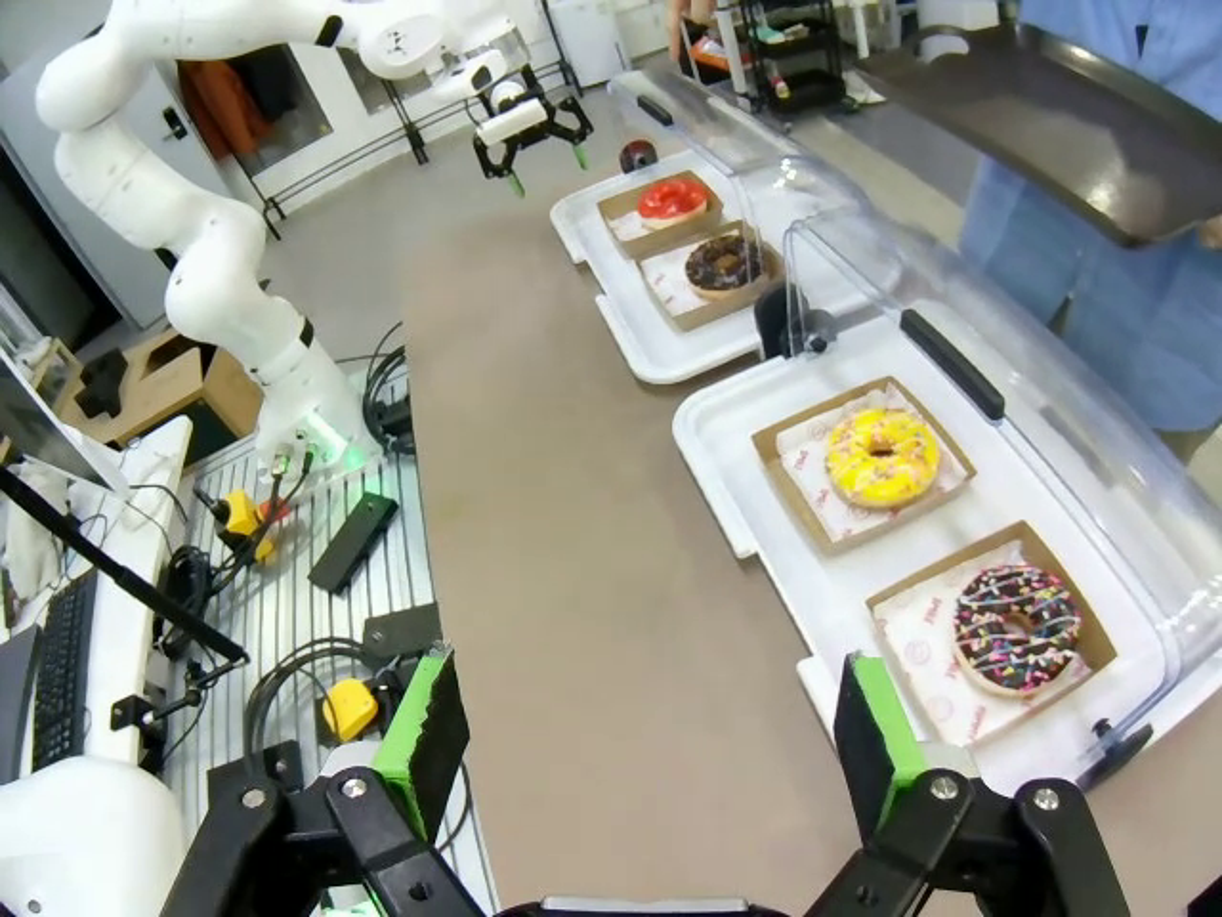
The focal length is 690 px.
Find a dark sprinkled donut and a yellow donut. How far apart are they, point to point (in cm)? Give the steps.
Dark sprinkled donut: at (728, 262), depth ≈ 74.3 cm
Yellow donut: at (881, 449), depth ≈ 53.0 cm
Gap in the image plane ≈ 23.3 cm
Depth gap = 74.3 − 53.0 = 21.3 cm
Distance = √(gap in the image plane² + depth gap²) = √(23.3² + 21.3²) = 31.6 cm
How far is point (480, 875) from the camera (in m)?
0.57
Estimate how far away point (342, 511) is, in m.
0.93
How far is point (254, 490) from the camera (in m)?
1.02
